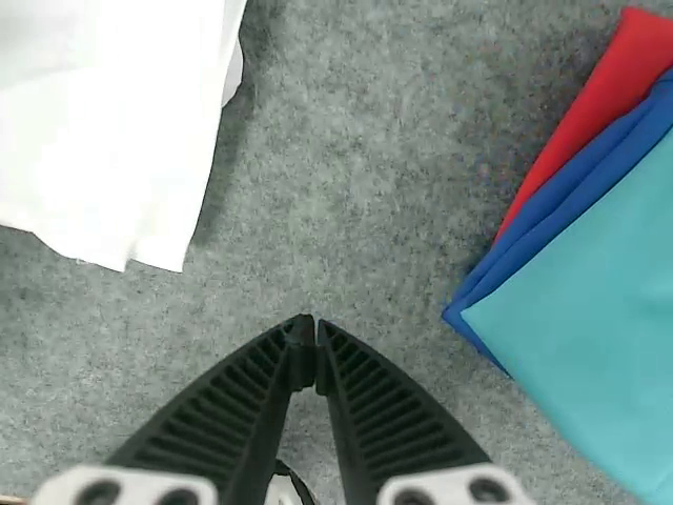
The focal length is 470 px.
From the viewpoint of this photo, the surface at (344, 240) is 24.7 cm away.
From the viewpoint of this photo, the surface at (185, 319) is 25.4 cm away.
From the viewpoint of this photo, the surface at (442, 16) is 22.0 cm away.
From the viewpoint of this photo, the surface at (421, 309) is 25.8 cm away.
From the viewpoint of this photo, the surface at (231, 435) is 8.8 cm away.
